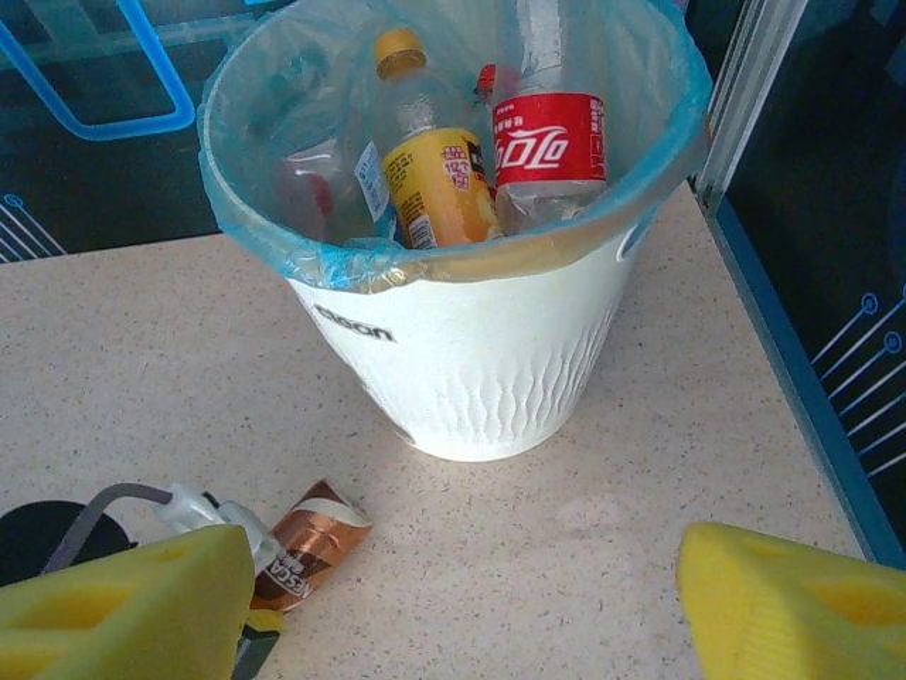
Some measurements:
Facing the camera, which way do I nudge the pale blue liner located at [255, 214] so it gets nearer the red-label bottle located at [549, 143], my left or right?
left
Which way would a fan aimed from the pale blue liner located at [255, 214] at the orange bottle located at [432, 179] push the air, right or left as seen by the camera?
right
